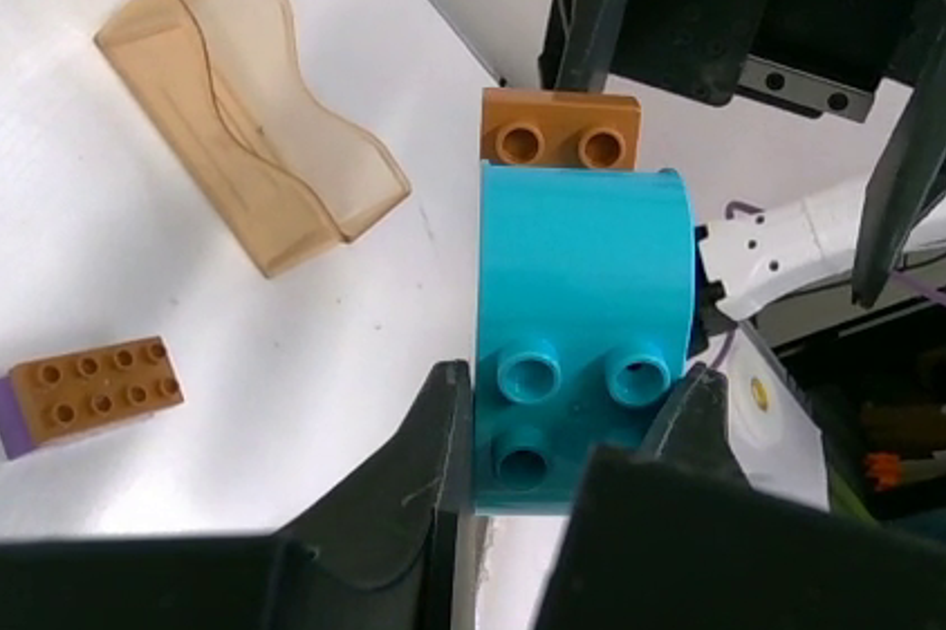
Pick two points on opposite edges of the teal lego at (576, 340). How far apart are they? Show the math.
True size ≈ 3.1 cm
Edge pixels: (477, 338), (685, 344)
Size in the image = √((685 - 477)² + (344 - 338)²) = 208 px
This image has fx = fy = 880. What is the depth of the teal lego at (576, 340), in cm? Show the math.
Distance = focal length × true size / size in the image = 880 × 3.1 / 208 = 13.1 cm
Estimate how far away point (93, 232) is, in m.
0.407
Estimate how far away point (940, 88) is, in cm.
20.6
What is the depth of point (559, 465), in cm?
9.9
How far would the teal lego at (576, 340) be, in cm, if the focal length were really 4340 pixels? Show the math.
Distance = focal length × true size / size in the image = 4340 × 3.1 / 208 = 64.7 cm
